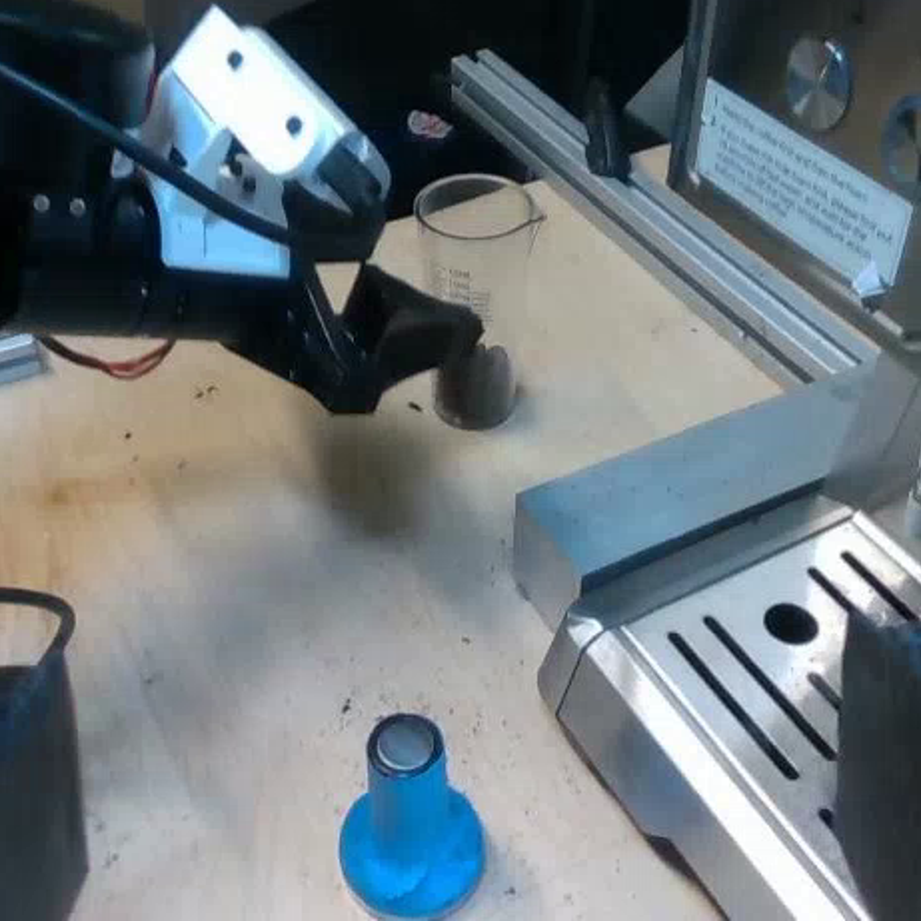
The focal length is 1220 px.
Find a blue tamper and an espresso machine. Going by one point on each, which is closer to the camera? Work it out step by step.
Blue tamper: pixel (410, 822), depth: about 38.8 cm
Espresso machine: pixel (870, 142), depth: about 25.8 cm
Depths: 25.8 < 38.8
Closer to the camera: espresso machine
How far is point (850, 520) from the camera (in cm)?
47.2
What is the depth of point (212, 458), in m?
0.585
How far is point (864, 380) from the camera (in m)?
0.541
